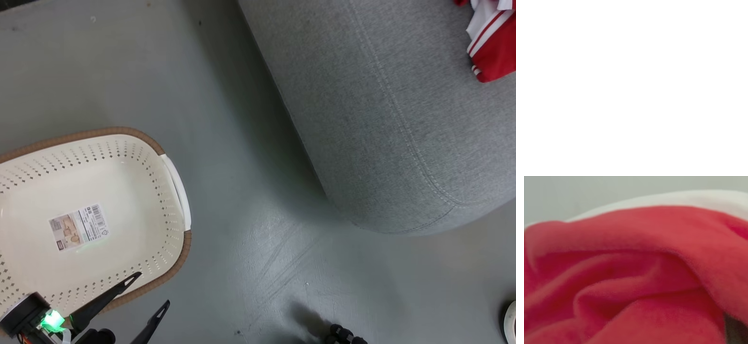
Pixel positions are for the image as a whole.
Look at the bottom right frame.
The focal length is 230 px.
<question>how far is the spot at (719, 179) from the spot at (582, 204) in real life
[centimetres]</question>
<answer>Between the spot at (582, 204) and the spot at (719, 179), the distance is 32.3 centimetres.</answer>
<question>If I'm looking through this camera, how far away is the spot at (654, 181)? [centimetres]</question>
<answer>The distance between the lens and the spot at (654, 181) is 45.4 centimetres.</answer>
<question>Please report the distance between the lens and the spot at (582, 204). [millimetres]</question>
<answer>The spot at (582, 204) sits 421 millimetres from the camera.</answer>
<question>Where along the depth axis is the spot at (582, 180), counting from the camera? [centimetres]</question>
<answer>In this image, the depth of the spot at (582, 180) is roughly 39.7 centimetres.</answer>
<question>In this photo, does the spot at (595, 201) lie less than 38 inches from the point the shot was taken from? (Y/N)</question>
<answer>Y</answer>
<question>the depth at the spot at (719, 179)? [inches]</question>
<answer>From the viewpoint of this photo, the spot at (719, 179) is 20.8 inches away.</answer>
